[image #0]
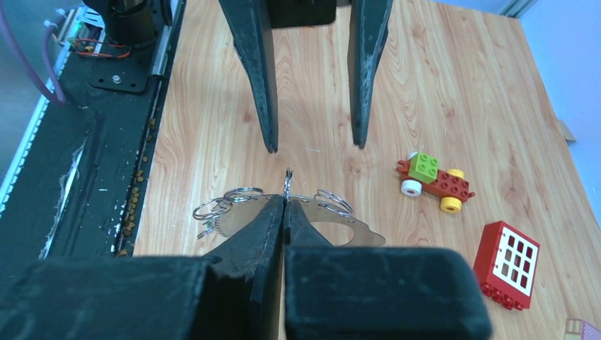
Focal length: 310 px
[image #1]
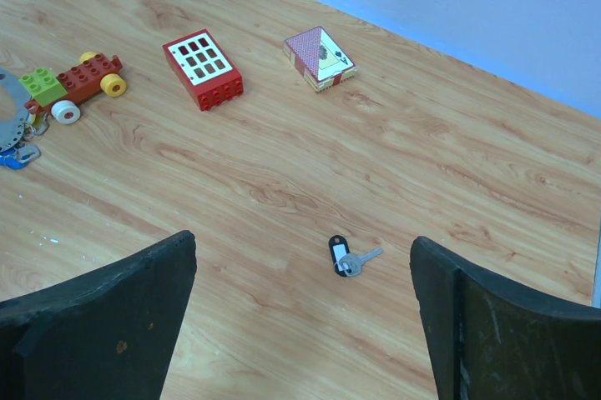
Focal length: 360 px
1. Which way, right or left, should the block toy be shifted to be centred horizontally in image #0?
left
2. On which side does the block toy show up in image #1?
left
